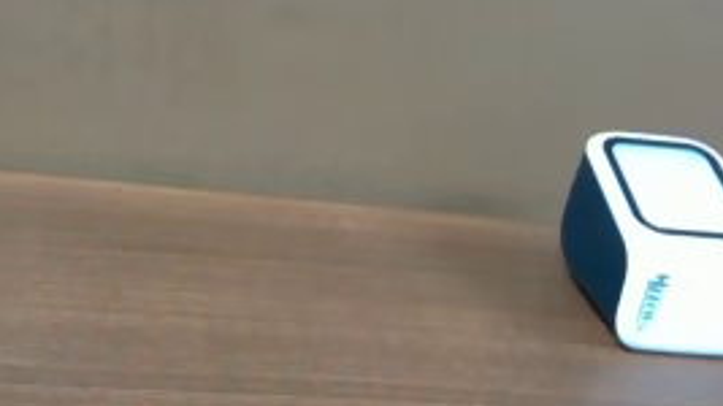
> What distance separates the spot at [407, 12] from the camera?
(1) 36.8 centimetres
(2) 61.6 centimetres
2
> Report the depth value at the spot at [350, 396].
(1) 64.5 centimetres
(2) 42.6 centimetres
2
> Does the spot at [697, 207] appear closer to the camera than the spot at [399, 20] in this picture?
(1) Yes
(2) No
1
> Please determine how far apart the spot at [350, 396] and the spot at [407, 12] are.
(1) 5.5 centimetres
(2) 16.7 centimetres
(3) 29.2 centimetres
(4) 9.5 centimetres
3
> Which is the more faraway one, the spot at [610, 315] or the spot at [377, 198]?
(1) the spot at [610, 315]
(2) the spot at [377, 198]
2
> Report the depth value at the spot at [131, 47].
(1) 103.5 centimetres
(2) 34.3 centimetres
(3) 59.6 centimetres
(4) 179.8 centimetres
3
